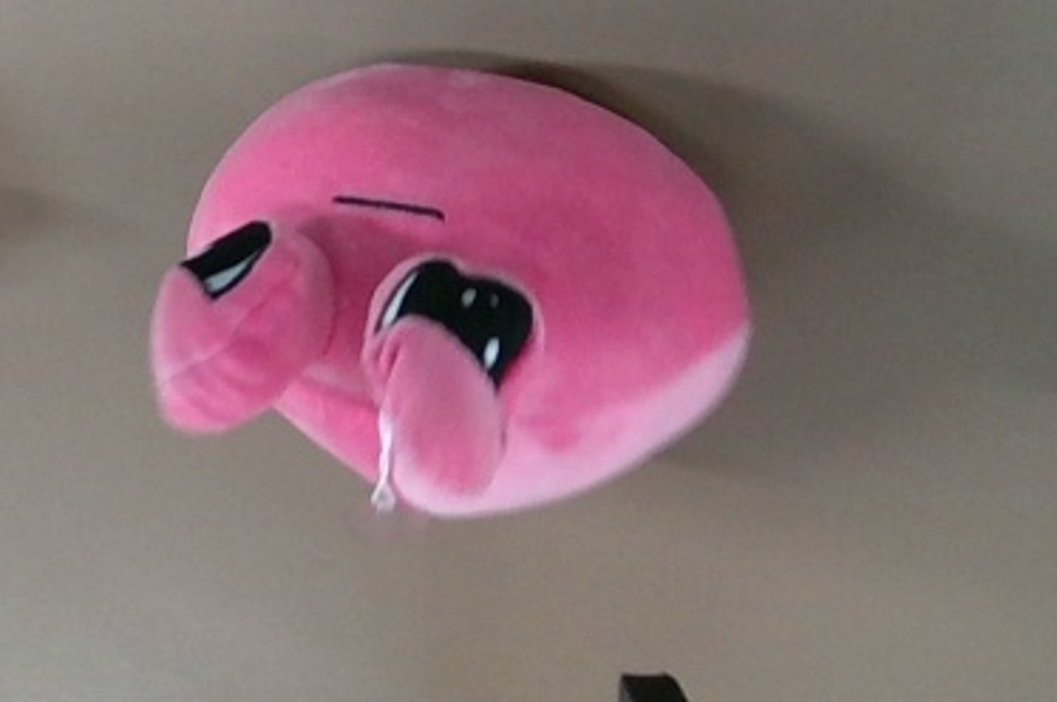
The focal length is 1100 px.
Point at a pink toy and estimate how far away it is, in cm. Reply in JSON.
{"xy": [454, 267], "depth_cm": 27.9}
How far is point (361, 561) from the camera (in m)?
0.548
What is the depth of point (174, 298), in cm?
28.2
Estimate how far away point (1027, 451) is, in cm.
37.9
